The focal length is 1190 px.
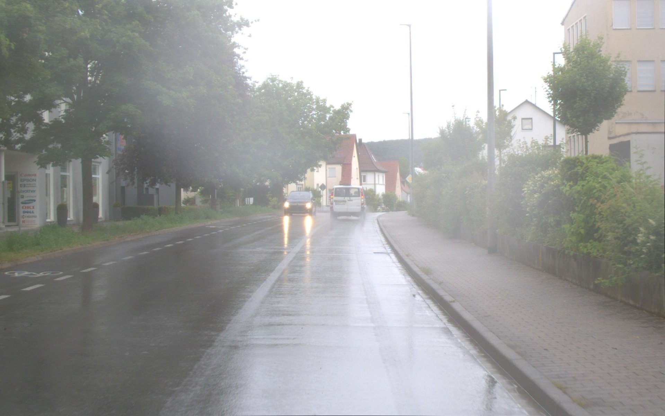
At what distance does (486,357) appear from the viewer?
36.0 ft

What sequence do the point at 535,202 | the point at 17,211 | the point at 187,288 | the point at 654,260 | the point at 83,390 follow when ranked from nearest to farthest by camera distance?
the point at 83,390 < the point at 654,260 < the point at 535,202 < the point at 17,211 < the point at 187,288

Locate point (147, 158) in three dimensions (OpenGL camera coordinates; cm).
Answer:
(-802, 196, -5210)

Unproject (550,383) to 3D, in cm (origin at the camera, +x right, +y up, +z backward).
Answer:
(167, -135, -897)

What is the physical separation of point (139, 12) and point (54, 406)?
27043mm

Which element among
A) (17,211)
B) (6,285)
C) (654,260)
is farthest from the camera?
(17,211)

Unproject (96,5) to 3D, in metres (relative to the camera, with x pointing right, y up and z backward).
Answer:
(-4.03, 3.40, -20.44)

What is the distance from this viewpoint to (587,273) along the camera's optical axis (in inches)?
660

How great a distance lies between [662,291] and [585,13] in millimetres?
60992

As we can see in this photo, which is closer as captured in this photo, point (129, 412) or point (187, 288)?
point (129, 412)

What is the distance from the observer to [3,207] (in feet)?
164

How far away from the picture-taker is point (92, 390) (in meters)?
9.13

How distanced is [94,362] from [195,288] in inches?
1673

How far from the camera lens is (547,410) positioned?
8469 millimetres

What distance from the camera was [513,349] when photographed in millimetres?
10694

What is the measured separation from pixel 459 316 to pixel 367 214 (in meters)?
47.7

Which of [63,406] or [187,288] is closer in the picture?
[63,406]

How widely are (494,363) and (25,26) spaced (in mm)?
11324

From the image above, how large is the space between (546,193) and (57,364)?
11.7 meters

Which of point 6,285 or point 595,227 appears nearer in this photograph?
point 595,227

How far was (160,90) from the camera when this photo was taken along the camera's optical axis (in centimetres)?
3355

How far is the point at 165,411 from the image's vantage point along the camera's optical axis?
320 inches

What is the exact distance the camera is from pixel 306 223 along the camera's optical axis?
77.0m
